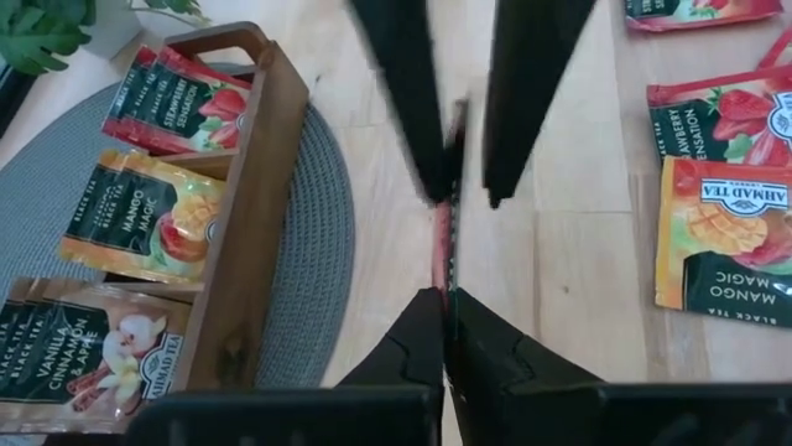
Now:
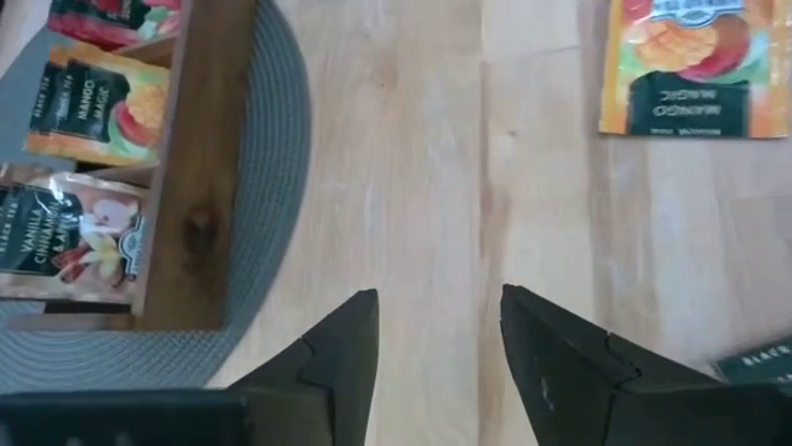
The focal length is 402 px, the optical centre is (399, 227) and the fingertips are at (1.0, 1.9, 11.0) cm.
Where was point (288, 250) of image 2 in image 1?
[323, 383]
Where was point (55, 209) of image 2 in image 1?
[80, 328]
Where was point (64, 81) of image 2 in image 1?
[115, 190]
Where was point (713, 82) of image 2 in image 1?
[766, 271]
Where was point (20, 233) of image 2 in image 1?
[40, 356]
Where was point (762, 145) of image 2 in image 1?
out of view
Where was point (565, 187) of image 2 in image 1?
[622, 354]
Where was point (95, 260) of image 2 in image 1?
[113, 385]
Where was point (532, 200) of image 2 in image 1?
[589, 362]
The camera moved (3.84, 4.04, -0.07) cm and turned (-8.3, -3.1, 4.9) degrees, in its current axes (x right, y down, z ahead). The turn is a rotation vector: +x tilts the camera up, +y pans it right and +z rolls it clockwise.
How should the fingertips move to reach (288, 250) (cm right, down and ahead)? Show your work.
Match in image 1: (323, 383)
Lens distortion: small
With the camera's turn undone = (323, 383) rotated by (8.3, 3.1, -4.9) degrees = (359, 323)
Shift in y = 323 - 250 = 73 px
Pixels from centre = 323 - 227 = 96 px
Depth = (focal length * move down - pixels from centre * move ahead) / shift = (402 * 4.04 - 96 * (-0.07)) / 73 = (1624.08 - (-6.72)) / 73 = 1630.8 / 73 = 22.3 cm
Right of the camera = (x - centre x) * depth / focal length = (288 - 399) * 22.3 / 402 = -6.2 cm
Down from the camera = (y - centre y) * depth / focal length = (250 - 227) * 22.3 / 402 = 1.3 cm
From the fingertips = (right, down, depth) - fingertips = (-6.2, 1.3, 22.3) - (1.0, 1.9, 11.0) = (-7.2, -0.6, 11.3) cm
Between the fingers? no
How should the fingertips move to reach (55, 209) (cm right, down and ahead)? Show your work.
Match in image 1: (80, 328)
Lens distortion: small
With the camera's turn undone = (80, 328) rotated by (8.3, 3.1, -4.9) degrees = (129, 289)
Shift in y = 289 - 209 = 80 px
Pixels from centre = 289 - 227 = 62 px
Depth = (focal length * move down - pixels from centre * move ahead) / shift = (402 * 4.04 - 62 * (-0.07)) / 80 = (1624.08 - (-4.34)) / 80 = 1628.42 / 80 = 20.4 cm
Right of the camera: about -17.8 cm
Down from the camera: about -0.9 cm
From the fingertips = (right, down, depth) - fingertips = (-17.8, -0.9, 20.4) - (1.0, 1.9, 11.0) = (-18.8, -2.8, 9.4) cm
Between the fingers? no
